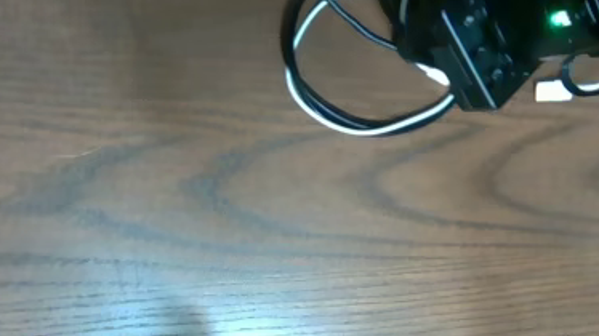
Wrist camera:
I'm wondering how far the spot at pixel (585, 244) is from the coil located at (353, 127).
That's roughly 8.4 inches.
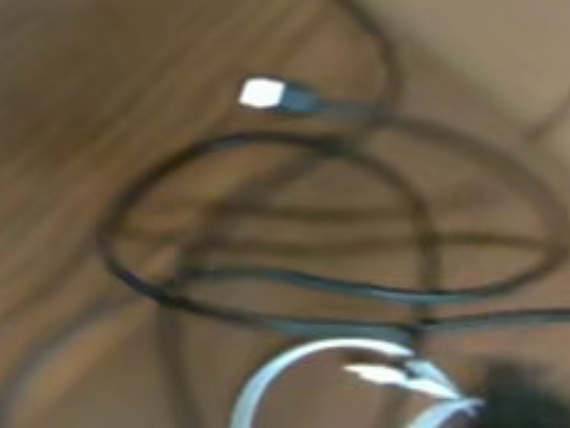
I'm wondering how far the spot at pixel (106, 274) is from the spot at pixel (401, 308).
That's roughly 5.4 inches.
